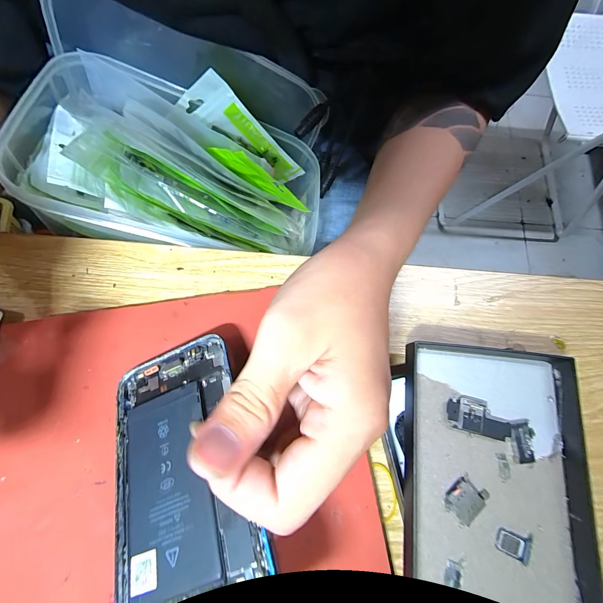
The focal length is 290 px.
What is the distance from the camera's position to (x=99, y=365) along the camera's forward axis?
176 mm

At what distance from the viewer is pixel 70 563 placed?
15.1 cm

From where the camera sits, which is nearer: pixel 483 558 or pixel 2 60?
pixel 483 558

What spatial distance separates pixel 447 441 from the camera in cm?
16.6

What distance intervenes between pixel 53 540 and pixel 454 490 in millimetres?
218

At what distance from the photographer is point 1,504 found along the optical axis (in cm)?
15.7

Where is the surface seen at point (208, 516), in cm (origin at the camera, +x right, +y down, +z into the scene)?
(-4.1, 9.5, 12.6)

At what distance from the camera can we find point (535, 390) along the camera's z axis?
17.6cm

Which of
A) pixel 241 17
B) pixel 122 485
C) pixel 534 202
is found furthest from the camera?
pixel 534 202

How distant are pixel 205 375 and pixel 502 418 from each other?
0.174 m

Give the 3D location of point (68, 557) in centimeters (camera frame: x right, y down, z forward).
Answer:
(-12.4, 13.6, 15.2)

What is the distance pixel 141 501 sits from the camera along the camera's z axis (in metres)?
0.136

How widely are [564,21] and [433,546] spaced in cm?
36.8

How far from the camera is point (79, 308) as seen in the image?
0.191 metres

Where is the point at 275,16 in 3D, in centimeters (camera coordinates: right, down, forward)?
(-1.8, -19.4, 19.4)

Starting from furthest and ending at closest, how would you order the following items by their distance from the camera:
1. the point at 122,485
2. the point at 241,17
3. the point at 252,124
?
1. the point at 252,124
2. the point at 241,17
3. the point at 122,485

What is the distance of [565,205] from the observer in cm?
108.0

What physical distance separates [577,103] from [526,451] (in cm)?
100.5

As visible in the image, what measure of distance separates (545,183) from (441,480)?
147.3cm

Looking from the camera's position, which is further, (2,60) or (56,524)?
(2,60)

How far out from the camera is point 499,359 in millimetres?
178

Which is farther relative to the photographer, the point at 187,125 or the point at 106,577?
the point at 187,125
